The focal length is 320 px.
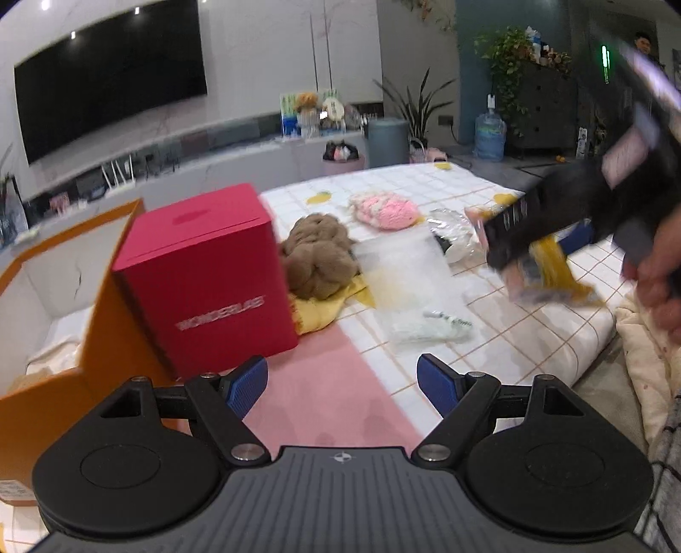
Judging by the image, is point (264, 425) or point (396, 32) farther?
point (396, 32)

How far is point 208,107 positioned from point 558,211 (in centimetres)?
188.6

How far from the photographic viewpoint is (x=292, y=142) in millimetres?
1646

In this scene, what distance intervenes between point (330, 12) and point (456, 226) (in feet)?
6.499

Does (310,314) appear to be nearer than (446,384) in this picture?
No

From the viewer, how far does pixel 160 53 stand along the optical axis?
44.30 inches

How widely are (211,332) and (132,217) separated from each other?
0.148 m

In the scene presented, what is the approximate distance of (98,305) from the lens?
13.8 cm

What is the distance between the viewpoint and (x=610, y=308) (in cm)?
25.9

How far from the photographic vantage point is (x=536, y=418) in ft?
0.209

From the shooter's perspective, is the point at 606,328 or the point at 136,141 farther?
the point at 136,141

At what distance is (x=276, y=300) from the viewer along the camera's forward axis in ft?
0.756

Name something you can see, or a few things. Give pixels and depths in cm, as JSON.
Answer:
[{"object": "red box", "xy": [204, 280], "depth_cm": 19.9}]

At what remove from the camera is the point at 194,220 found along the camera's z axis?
0.212m

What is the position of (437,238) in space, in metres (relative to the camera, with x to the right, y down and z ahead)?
(0.101, -0.051, 0.325)

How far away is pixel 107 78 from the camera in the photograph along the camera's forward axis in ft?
3.442

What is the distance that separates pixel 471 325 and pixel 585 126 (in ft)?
12.759

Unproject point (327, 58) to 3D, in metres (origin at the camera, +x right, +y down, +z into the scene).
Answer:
(-0.088, -1.412, 1.611)
